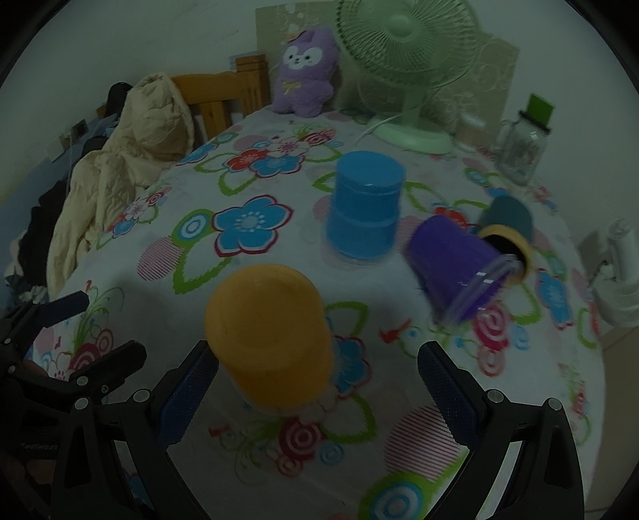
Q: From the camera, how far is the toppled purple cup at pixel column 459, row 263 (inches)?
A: 5.8 inches.
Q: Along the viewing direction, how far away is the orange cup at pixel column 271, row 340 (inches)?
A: 3.7 inches.
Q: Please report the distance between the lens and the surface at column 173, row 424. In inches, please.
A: 2.4 inches.
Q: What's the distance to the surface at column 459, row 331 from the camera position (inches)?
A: 7.0 inches.
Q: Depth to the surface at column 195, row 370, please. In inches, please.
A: 3.4 inches.
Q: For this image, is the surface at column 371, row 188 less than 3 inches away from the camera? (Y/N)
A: N.
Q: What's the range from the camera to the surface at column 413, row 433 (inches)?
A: 5.3 inches.
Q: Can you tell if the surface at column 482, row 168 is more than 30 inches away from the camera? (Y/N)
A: N.
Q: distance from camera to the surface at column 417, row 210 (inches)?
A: 10.4 inches.
